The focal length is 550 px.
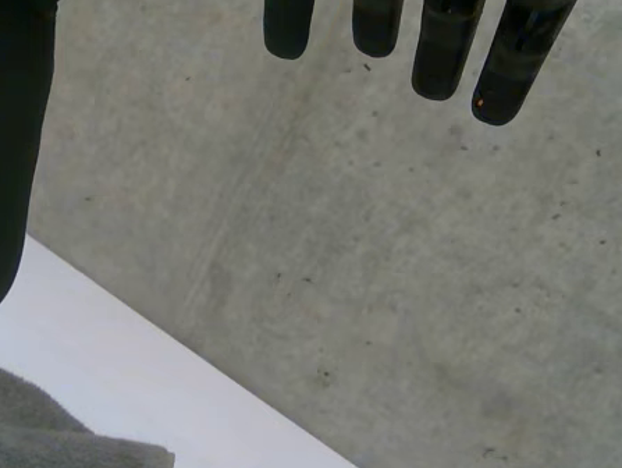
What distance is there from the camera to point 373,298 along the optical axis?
658 millimetres

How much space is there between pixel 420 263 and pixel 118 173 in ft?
1.411

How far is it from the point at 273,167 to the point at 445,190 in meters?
0.210

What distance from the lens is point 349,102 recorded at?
659 millimetres

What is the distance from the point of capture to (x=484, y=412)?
0.626 metres

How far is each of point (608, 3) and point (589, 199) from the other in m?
0.198

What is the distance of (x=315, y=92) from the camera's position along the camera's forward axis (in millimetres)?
671

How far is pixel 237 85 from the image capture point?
0.700 meters

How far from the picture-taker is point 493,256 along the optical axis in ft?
2.028

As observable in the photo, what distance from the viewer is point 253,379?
70.7 centimetres

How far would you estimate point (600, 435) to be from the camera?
59.3cm

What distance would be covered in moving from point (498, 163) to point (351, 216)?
0.172 metres

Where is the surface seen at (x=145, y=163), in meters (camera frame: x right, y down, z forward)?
(-0.229, -0.097, 0.745)

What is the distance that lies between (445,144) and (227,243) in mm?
295

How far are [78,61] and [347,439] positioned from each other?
637 mm

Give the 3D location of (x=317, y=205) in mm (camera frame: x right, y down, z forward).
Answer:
(8, -35, 675)

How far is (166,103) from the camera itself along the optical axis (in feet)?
2.399

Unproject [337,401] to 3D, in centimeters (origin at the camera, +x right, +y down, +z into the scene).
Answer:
(3.2, 20.7, 67.6)
